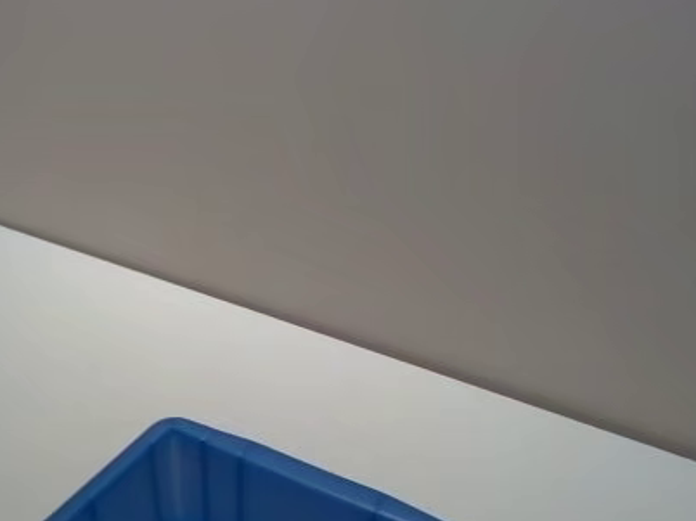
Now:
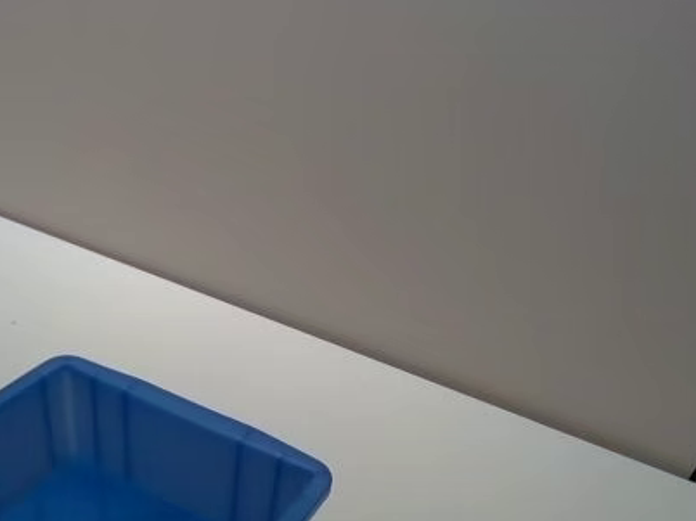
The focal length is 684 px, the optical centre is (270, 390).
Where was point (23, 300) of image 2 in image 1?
[104, 341]
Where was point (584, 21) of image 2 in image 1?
out of view
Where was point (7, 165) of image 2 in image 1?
[74, 197]
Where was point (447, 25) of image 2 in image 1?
[565, 28]
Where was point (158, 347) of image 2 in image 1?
[249, 386]
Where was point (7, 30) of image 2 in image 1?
[71, 60]
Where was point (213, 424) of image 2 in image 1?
[342, 492]
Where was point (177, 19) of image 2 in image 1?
[255, 39]
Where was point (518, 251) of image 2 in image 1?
[646, 270]
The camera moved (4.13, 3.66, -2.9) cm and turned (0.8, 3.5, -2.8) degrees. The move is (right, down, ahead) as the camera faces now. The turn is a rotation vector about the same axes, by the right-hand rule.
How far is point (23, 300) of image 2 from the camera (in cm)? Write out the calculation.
Match in image 1: (104, 341)
Lens distortion: small
With the camera's turn undone = (104, 341) rotated by (-0.8, -3.5, 2.8) degrees = (62, 341)
Shift in y = 341 - 300 = 41 px
Pixels from centre = 341 - 390 = -49 px
Depth = (focal length * move down - pixels from centre * move ahead) / shift = (684 * 3.66 - (-49) * (-2.9)) / 41 = (2503.44 - 142.1) / 41 = 2361.34 / 41 = 57.6 cm
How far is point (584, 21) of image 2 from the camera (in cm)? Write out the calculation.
Match in image 1: out of view, so can't triangulate
Depth: about 38.6 cm
